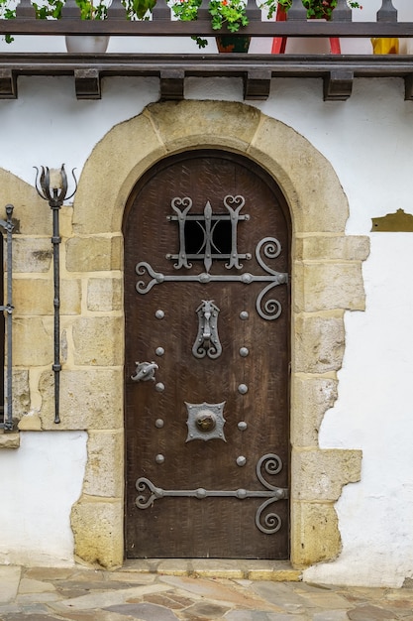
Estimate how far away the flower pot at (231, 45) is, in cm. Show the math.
Endpoints: (216, 41), (250, 42)
Actual size: about 18.2 cm
Size in the image = sqrt((250 - 216)^2 + (42 - 41)^2) = 34 px
Focal length: about 870 px
Depth = focal length * actual size / size in the image = 870 * 18.2 / 34 = 465.7 cm
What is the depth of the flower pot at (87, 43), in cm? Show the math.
Endpoints: (65, 44), (108, 44)
Actual size: about 22.6 cm
Size in the image = 108 - 65 = 43 px
Depth = focal length * actual size / size in the image = 870 * 22.6 / 43 = 457.3 cm
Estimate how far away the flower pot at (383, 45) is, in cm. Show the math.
Endpoints: (372, 46), (399, 46)
Actual size: about 15.0 cm
Size in the image = 399 - 372 = 27 px
Depth = focal length * actual size / size in the image = 870 * 15.0 / 27 = 483.3 cm
